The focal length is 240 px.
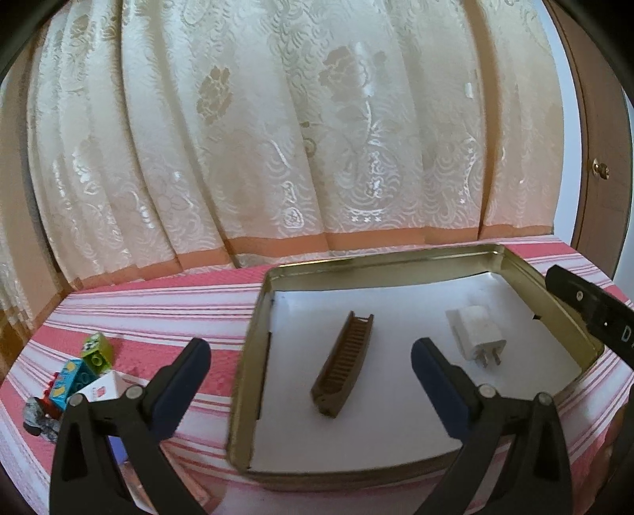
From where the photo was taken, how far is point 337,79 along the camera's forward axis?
233 millimetres

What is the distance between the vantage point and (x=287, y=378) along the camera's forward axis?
0.594 ft

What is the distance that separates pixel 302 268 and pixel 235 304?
0.332ft

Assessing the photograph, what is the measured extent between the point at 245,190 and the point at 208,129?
113 mm

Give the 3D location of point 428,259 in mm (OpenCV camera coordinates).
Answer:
(133, -13, 249)

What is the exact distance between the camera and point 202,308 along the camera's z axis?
28.7 centimetres

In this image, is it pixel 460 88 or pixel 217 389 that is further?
pixel 460 88

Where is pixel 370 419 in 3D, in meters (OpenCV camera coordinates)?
(0.041, 0.102, 0.140)

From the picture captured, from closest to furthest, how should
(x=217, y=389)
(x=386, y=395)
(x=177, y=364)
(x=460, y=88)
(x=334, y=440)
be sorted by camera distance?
(x=177, y=364) → (x=334, y=440) → (x=386, y=395) → (x=217, y=389) → (x=460, y=88)

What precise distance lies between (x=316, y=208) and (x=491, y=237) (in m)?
0.324

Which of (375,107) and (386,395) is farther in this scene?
(375,107)

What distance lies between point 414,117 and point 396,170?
0.264 feet

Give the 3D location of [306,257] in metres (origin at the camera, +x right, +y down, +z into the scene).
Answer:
(-0.005, -0.021, 0.362)

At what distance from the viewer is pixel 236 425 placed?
0.350 feet

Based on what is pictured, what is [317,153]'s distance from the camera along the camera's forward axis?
29.7cm

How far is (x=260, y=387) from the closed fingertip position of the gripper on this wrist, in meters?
0.075

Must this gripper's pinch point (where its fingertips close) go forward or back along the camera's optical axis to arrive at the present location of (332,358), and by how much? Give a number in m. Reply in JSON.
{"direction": "forward", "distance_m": 0.044}

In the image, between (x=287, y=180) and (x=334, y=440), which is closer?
(x=334, y=440)

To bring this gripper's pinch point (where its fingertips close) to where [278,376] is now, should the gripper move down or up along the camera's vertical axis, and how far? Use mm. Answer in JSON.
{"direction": "down", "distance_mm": 51}

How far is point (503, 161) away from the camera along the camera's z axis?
0.841 feet

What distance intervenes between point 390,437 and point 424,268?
0.186 m

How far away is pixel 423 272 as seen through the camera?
0.255m

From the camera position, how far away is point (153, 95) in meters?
0.206

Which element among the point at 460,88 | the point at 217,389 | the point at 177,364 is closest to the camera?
the point at 177,364

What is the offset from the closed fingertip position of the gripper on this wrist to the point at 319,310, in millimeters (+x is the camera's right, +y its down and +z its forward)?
(10, 6, 113)

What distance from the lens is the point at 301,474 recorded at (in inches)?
3.08

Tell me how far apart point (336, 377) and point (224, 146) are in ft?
1.021
